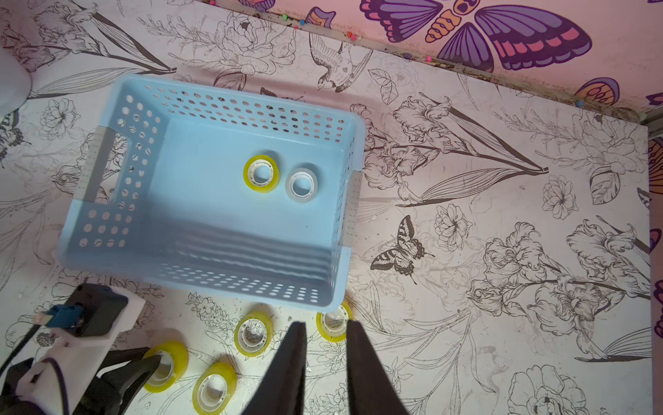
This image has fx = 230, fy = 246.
If you index the photo as a matrix with rows counted from the top, does the yellow roll located at (249, 344) sit in an earlier row than the colourless tape roll located at (302, 180)?
A: yes
B: no
Answer: B
If a vertical line through the gripper splits the frame and I delete the piece lacking the yellow roll located at (249, 344), is it the left or right piece that gets deleted?
A: right
B: left
Answer: A
